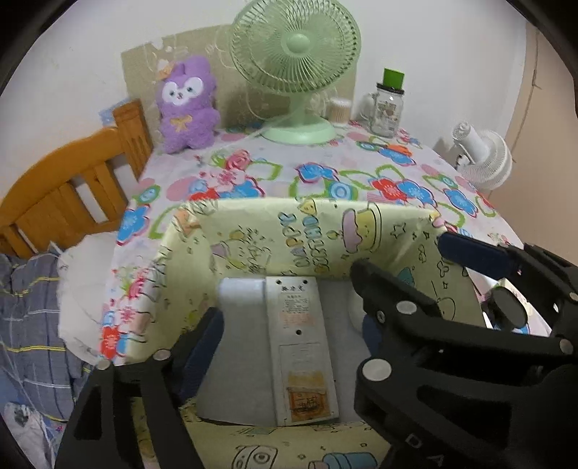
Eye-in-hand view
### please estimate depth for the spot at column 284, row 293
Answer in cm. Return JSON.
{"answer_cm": 17.6}

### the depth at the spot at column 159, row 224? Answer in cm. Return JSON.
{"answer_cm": 26.7}

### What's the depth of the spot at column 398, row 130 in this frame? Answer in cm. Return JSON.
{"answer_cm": 53.4}

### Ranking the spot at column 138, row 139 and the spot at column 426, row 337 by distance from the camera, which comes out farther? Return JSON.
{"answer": "spot at column 138, row 139"}

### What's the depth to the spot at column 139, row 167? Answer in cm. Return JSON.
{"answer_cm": 43.5}

